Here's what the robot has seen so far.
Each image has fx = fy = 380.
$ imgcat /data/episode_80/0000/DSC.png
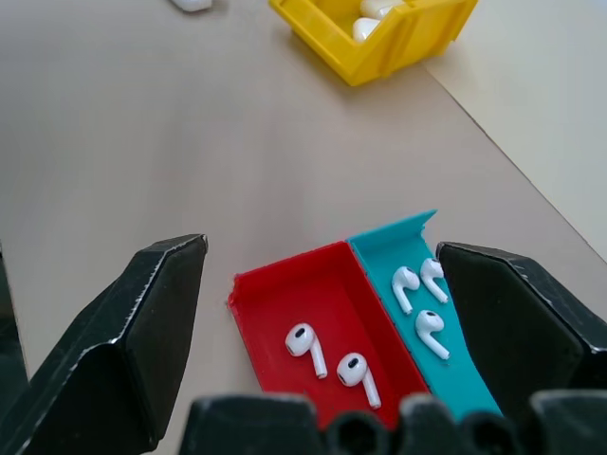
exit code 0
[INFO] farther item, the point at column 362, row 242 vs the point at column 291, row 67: The point at column 291, row 67.
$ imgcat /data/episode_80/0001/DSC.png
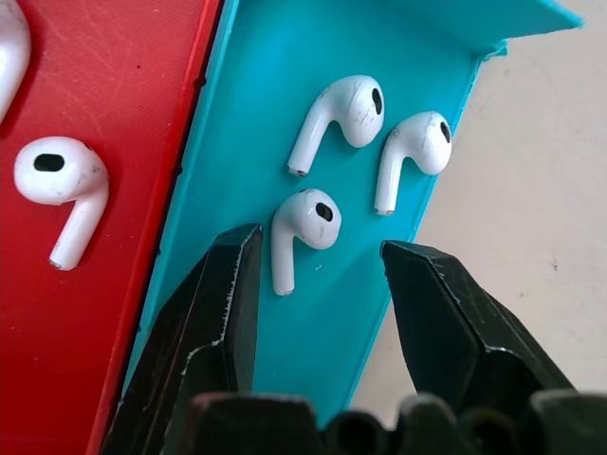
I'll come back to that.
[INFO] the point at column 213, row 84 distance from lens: 8 centimeters.
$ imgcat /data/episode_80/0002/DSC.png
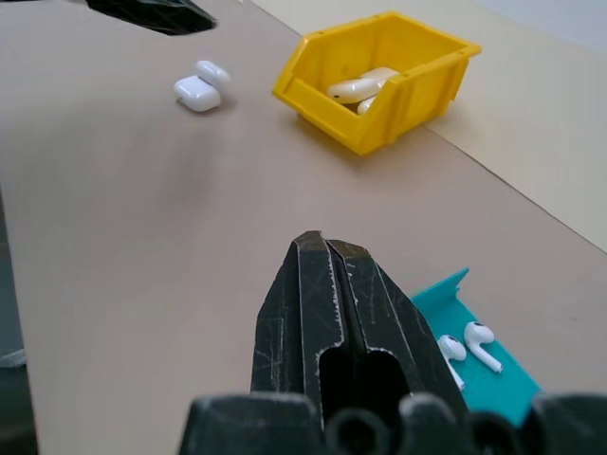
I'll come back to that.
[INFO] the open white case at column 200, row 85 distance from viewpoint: 37 centimeters.
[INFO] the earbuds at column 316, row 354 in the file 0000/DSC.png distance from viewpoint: 21 centimeters.
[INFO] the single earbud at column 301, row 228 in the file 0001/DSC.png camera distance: 10 centimeters.
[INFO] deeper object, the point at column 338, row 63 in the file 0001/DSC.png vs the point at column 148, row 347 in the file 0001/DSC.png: The point at column 338, row 63 in the file 0001/DSC.png.
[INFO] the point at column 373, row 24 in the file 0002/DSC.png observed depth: 38 centimeters.
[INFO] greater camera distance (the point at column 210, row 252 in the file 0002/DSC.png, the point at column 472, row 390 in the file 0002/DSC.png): The point at column 210, row 252 in the file 0002/DSC.png.
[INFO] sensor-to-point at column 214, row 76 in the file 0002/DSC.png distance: 37 centimeters.
